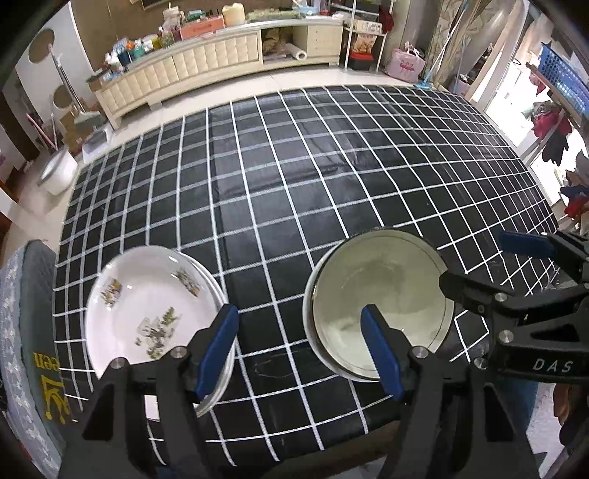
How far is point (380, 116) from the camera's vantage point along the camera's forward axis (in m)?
0.371

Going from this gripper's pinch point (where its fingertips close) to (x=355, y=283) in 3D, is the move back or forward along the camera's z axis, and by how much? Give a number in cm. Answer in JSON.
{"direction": "forward", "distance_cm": 3.3}

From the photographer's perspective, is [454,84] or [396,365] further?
[454,84]

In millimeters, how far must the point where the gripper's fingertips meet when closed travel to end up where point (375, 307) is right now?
46

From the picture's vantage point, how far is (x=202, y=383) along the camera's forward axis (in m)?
0.065

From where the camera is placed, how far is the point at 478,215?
28.7 centimetres

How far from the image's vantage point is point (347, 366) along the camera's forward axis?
13.5cm

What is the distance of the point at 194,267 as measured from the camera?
0.197m

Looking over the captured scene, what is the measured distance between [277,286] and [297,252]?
4.5 cm

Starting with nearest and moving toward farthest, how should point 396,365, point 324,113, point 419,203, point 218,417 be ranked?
point 396,365 → point 218,417 → point 419,203 → point 324,113

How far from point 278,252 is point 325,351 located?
0.141 metres

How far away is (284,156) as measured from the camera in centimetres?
31.7

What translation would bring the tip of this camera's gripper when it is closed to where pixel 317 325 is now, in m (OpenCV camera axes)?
(0.014, 0.017, 0.013)

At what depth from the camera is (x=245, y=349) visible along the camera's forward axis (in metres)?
0.214

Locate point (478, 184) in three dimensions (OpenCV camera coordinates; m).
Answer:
(0.346, -0.120, 0.316)

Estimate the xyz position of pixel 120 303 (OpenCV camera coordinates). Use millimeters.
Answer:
(-211, 67, 201)

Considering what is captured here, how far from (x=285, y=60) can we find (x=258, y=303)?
5.399ft

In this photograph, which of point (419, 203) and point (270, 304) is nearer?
point (270, 304)

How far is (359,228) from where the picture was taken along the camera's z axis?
27.1cm

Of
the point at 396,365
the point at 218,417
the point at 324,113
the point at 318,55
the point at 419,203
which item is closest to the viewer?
the point at 396,365

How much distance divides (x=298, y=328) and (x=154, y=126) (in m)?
1.430

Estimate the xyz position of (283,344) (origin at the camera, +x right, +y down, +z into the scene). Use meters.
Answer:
(-0.014, 0.100, 0.218)

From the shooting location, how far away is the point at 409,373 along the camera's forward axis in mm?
66

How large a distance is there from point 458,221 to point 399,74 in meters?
1.718

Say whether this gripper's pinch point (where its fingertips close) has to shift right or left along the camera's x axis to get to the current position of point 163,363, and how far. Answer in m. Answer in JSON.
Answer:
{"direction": "left", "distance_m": 0.050}

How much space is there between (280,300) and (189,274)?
0.325ft
